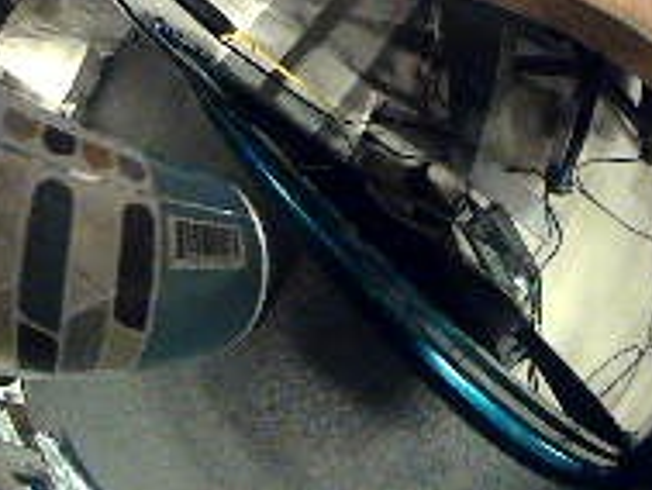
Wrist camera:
Q1. Compared with the point at (267,12), is the point at (146,1) closer to the camera? Write 1 for yes and 0 for no.
A1. 1

Q2. Which is nearer to us in this shot, the point at (301,301) or the point at (405,67)?
A2. The point at (301,301)

Q3. Can you tell how much farther the camera is from the point at (463,12) than from the point at (281,291)? Roughly is fine.
A3. Roughly 72 mm

Q4. In this picture, how far from the camera is the point at (122,74)? Roughly is fine.
A4. Roughly 192 mm

Q5. I'm wondering how far the point at (405,67) is from the point at (146,1). Roughly is fine.
A5. Roughly 794 mm

